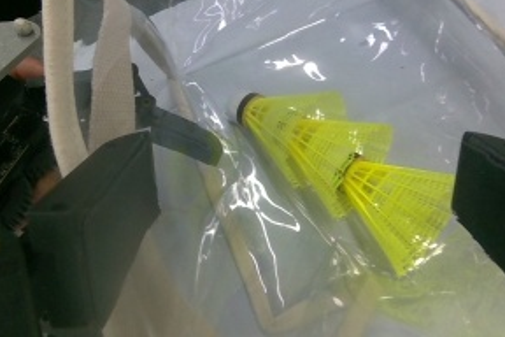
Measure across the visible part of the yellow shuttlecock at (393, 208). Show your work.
Real size ≈ 5.0 cm
Opposite edges: (386, 254), (401, 168)
Size in pixels = sqrt((401 - 386)^2 + (254 - 168)^2) = 87 px
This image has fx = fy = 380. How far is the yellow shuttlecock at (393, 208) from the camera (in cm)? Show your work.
Distance from the camera = focal length * real size / size in pixels = 380 * 5.0 / 87 = 21.8 cm
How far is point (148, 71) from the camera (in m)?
0.325
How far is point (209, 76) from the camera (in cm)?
31.4
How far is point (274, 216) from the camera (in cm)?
25.4
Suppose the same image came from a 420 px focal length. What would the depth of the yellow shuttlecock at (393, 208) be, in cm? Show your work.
Distance from the camera = focal length * real size / size in pixels = 420 * 5.0 / 87 = 24.1 cm
